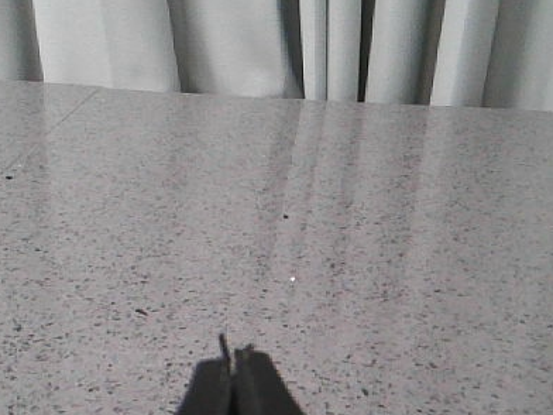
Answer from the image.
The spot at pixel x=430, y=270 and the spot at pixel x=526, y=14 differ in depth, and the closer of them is the spot at pixel x=430, y=270.
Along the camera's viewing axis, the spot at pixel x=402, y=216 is 400 mm out.
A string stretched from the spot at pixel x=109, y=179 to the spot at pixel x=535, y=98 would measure 384 mm.
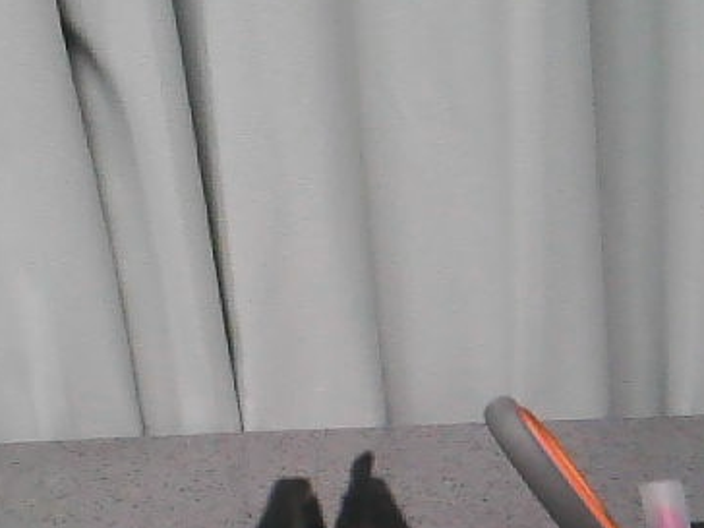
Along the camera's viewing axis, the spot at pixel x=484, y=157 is 658 mm out.
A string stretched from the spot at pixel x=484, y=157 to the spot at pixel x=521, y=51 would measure 83 mm.
